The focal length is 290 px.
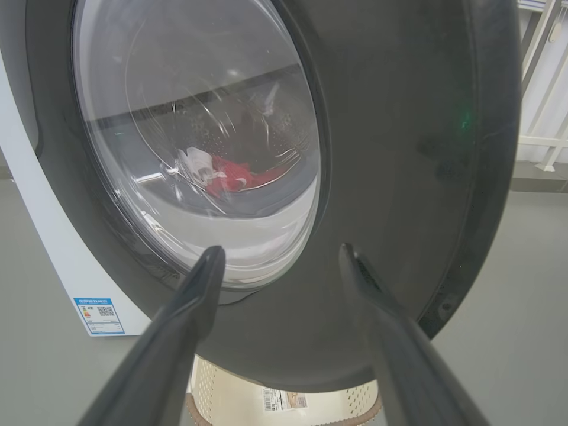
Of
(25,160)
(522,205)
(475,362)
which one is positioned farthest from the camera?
(522,205)

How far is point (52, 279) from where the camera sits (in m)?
0.723

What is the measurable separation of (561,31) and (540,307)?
47.65 inches

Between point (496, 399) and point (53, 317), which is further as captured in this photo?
point (53, 317)

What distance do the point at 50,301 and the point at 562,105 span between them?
211.9 centimetres

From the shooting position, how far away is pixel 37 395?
497mm

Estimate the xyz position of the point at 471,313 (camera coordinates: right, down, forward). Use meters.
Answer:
(0.465, 0.251, 0.708)

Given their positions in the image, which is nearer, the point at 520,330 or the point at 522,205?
the point at 520,330

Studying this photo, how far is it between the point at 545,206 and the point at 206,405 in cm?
148.0

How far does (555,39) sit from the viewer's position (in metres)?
1.155

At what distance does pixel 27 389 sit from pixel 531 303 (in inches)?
45.63

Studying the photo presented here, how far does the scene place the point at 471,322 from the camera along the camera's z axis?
0.687 m

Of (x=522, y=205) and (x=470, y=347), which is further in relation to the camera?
(x=522, y=205)

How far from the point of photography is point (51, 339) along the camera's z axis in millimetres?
589

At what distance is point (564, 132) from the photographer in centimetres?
133.7

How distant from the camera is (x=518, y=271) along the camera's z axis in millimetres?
848

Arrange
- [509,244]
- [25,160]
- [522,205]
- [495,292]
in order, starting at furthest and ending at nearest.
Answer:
1. [522,205]
2. [509,244]
3. [495,292]
4. [25,160]

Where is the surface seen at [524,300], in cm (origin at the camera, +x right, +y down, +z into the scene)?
(64.1, 23.5, 75.1)

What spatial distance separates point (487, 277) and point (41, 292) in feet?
3.926

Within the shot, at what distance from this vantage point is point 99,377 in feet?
1.746

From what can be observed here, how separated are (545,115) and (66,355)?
2012 millimetres

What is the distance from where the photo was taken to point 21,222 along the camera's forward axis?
920mm

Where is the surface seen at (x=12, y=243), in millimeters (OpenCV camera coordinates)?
(-822, 93, 832)
